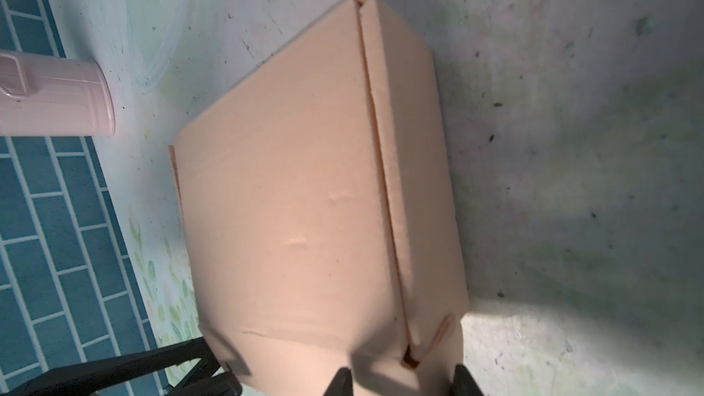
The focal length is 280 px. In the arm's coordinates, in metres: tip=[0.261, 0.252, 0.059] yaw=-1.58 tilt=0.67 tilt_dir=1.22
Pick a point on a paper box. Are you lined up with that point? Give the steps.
Paper box: at (313, 182)
Going straight down, the gripper lands at: (396, 379)
Offset right in the image ≈ -0.034 m
Offset up in the image ≈ 0.060 m
Image right, in the arm's axes = (cos(yaw), sin(yaw)) = (cos(-1.58), sin(-1.58)) = (-0.009, -1.000)
Image up, in the arm's axes = (-sin(yaw), cos(yaw)) = (1.000, -0.009)
Move = offset right × image right + offset up × image up = -0.034 × (-0.009, -1.000) + 0.060 × (1.000, -0.009) = (0.060, 0.033) m
Target = tip + move = (0.261, 0.252) + (0.060, 0.033) = (0.321, 0.285) m
Distance to move = √(0.060² + 0.033²) = 0.068 m
Lined up (within 0.02 m)? 0.068 ≥ 0.02, so no
